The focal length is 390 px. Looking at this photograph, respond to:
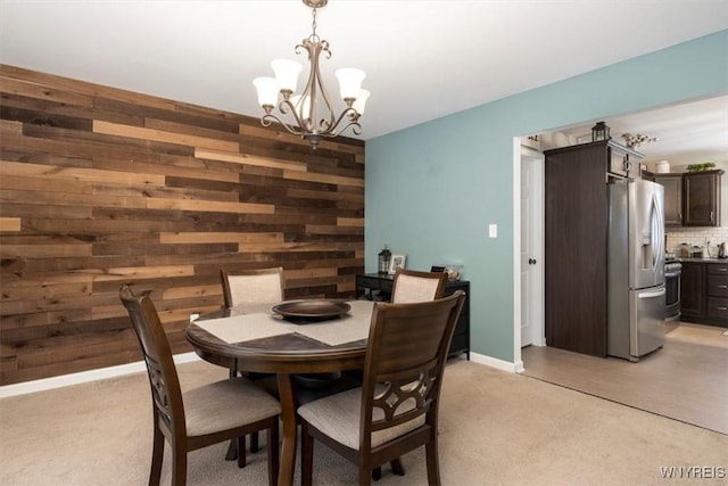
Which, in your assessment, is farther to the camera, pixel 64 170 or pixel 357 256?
pixel 357 256

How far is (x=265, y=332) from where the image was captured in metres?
1.76

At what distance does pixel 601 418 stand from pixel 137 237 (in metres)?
3.71

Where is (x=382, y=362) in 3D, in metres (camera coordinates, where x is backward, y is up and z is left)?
(-1.35, -0.41, -0.06)

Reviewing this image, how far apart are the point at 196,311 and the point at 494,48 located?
3229 mm

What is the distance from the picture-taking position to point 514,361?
3.38 m

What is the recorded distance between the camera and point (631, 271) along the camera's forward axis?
3607 mm

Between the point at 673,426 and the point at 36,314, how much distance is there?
439 centimetres

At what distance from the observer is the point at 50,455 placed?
6.70ft

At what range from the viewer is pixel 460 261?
3.83 m

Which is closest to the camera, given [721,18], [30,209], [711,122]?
[721,18]

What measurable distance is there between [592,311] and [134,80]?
14.9 ft

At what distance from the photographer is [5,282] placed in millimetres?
2799

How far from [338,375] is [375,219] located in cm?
284

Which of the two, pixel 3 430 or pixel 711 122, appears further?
pixel 711 122

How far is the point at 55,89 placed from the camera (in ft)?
9.72

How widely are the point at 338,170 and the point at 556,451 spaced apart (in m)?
3.49

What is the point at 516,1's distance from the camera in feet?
6.68

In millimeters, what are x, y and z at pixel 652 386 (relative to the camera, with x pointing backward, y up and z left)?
(-3018, -1107, -2226)

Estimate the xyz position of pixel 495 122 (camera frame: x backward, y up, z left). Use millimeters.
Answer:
(-3490, 1077, -1173)

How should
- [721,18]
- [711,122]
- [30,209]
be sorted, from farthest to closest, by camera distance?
[711,122], [30,209], [721,18]

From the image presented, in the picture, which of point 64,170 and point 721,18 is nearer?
point 721,18

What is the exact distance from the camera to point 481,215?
362 centimetres
